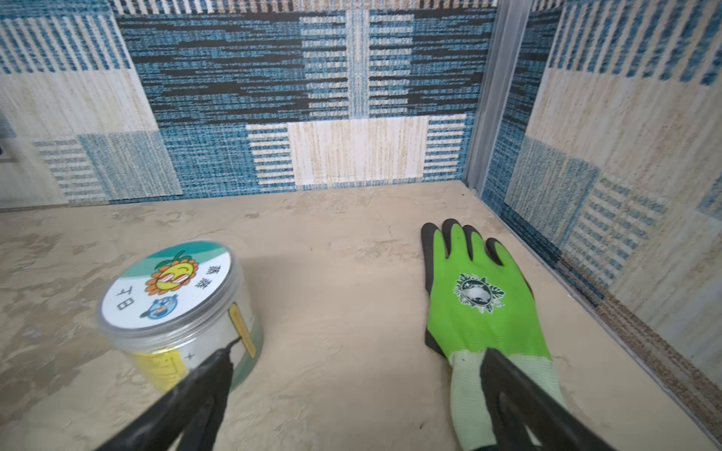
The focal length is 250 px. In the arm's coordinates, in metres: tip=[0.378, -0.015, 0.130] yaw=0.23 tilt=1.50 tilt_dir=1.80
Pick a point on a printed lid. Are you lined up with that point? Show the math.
Printed lid: at (176, 304)
Going straight down, the gripper lands: below the image
Offset right in the image ≈ -0.110 m
Offset up in the image ≈ 0.056 m
Image right, in the arm's axes = (cos(yaw), sin(yaw)) = (cos(0.23), sin(0.23)) = (0.974, 0.228)
Image up, in the arm's axes = (-sin(yaw), cos(yaw)) = (-0.228, 0.974)
Move = offset right * image right + offset up * image up = -0.110 * (0.974, 0.228) + 0.056 * (-0.228, 0.974) = (-0.120, 0.029) m
Goal = tip + move = (0.378, -0.015) + (-0.120, 0.029) = (0.258, 0.014) m
Length of the move = sqrt((-0.120)^2 + 0.029^2) = 0.123 m
Lined up (within 0.02 m)? 0.123 >= 0.02, so no
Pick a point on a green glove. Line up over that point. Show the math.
Green glove: at (480, 297)
Going straight down, the gripper lands: below the image
Offset right in the image ≈ 0.118 m
Offset up in the image ≈ 0.116 m
Image right, in the arm's axes = (cos(yaw), sin(yaw)) = (cos(0.23), sin(0.23)) = (0.974, 0.228)
Image up, in the arm's axes = (-sin(yaw), cos(yaw)) = (-0.228, 0.974)
Move = offset right * image right + offset up * image up = 0.118 * (0.974, 0.228) + 0.116 * (-0.228, 0.974) = (0.088, 0.140) m
Goal = tip + move = (0.378, -0.015) + (0.088, 0.140) = (0.466, 0.125) m
Length of the move = sqrt(0.088^2 + 0.140^2) = 0.165 m
Lined up to begin with (within 0.02 m)? 0.165 >= 0.02, so no
